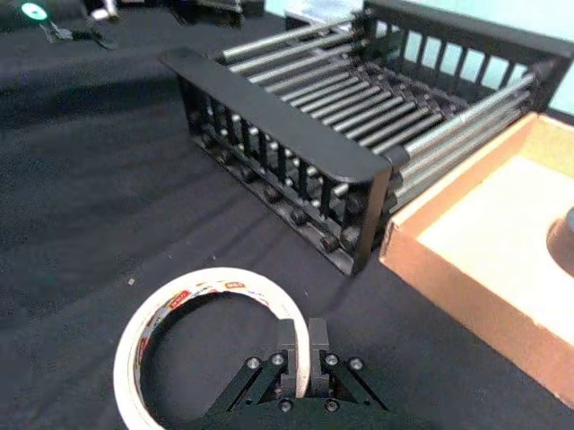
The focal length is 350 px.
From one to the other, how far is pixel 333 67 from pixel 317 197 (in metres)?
0.208

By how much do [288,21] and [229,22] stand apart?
24.2cm

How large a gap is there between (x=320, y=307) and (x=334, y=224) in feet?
0.183

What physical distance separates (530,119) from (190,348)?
31.9 centimetres

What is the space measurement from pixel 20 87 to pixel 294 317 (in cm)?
48.0

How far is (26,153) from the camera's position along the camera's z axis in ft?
1.106

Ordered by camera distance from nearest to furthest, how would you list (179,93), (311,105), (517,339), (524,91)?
(517,339), (524,91), (311,105), (179,93)

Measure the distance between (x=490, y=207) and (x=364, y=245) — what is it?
5.24 inches

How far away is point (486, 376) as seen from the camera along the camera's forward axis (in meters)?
0.186

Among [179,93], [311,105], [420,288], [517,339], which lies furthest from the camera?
[179,93]

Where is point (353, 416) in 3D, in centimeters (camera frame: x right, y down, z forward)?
(2.2, 6.5, 11.7)

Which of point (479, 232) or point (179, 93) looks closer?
point (479, 232)

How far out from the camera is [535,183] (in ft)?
0.973

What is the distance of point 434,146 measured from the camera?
0.730ft

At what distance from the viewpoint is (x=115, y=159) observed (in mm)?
329

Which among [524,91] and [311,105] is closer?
[524,91]

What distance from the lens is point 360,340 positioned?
20.2 centimetres

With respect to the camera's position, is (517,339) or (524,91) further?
(524,91)

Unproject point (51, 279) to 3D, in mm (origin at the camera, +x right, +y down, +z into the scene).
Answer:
(-158, 40, 233)

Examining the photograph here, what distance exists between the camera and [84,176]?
1.022ft

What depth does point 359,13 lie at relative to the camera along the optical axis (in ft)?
1.252

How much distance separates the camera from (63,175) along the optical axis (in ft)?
1.026

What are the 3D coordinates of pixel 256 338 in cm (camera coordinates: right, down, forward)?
(-1.9, 6.8, 20.4)
